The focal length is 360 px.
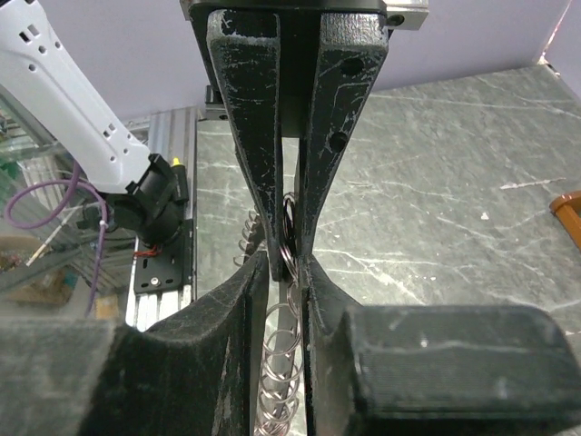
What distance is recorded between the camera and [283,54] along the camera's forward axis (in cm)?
12.6

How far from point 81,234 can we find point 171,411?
1.25m

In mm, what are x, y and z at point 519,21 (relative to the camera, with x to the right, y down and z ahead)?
(427, -372, 677)

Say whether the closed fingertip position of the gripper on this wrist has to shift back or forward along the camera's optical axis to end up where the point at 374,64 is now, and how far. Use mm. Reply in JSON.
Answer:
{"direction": "back", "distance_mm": 37}

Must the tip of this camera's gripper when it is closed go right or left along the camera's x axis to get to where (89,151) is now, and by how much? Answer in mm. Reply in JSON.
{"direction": "left", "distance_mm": 220}

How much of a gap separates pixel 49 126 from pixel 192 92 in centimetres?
37.7

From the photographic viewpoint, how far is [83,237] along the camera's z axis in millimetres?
1106

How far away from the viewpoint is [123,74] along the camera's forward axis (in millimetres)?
646

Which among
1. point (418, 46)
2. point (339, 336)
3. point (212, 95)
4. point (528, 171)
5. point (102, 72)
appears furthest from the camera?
point (418, 46)

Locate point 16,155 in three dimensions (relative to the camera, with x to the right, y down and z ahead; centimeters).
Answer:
(-58.0, -12.3, 73.0)

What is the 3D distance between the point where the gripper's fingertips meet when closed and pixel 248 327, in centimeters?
6.3

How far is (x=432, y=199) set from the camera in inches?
21.88

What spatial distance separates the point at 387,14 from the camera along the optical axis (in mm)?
111

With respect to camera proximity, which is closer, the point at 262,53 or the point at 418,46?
the point at 262,53

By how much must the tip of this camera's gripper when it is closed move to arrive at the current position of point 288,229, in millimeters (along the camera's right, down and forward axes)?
(-1, -10, 22)

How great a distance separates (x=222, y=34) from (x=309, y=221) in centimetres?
8.4

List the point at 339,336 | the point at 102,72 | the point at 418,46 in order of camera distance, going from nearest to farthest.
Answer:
the point at 339,336, the point at 102,72, the point at 418,46

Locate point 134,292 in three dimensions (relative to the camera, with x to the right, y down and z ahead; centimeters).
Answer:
(-22.8, 10.9, 49.8)

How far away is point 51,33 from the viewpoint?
31.9 cm

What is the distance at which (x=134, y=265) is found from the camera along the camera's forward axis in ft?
1.72

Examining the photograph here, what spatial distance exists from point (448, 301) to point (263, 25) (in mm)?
446

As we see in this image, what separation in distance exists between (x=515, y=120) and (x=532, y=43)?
0.22 meters

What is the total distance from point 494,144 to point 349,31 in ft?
1.97

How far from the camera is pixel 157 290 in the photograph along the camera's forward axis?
496 mm

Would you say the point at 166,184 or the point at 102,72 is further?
the point at 102,72

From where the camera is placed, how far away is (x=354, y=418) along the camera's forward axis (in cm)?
3.0
